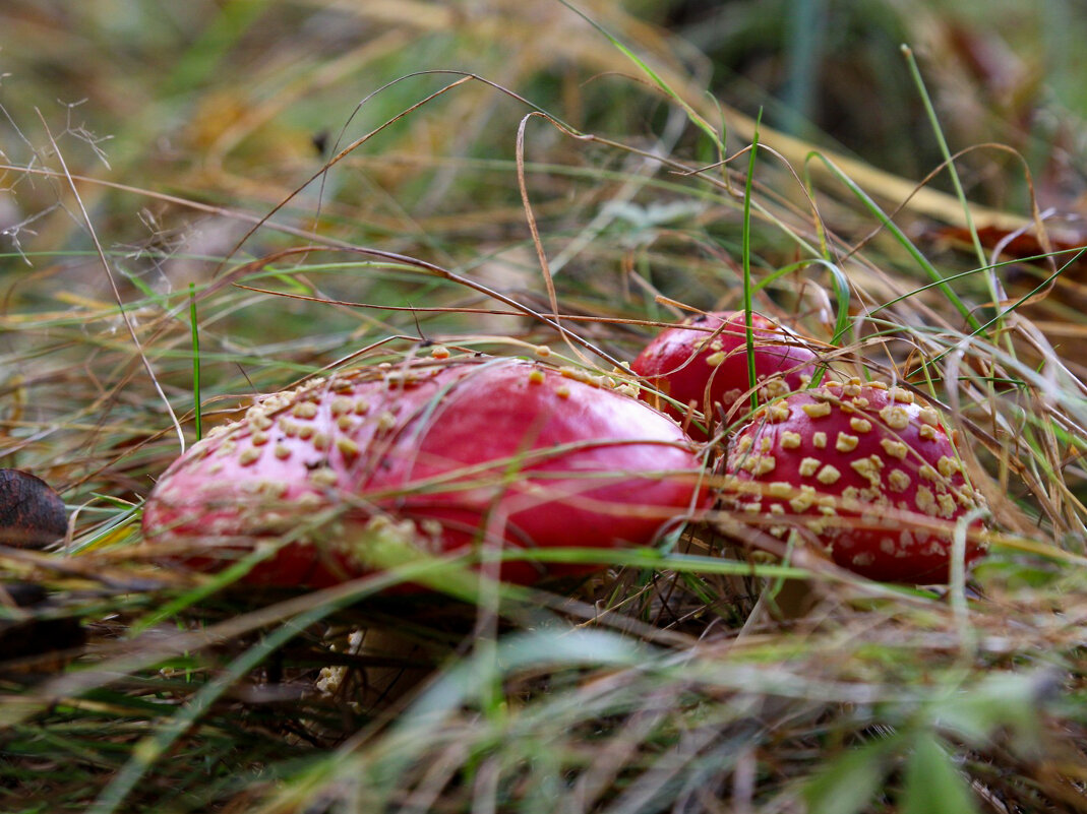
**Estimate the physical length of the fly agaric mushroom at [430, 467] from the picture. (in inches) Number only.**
4.7

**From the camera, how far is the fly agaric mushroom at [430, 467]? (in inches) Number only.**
11.3

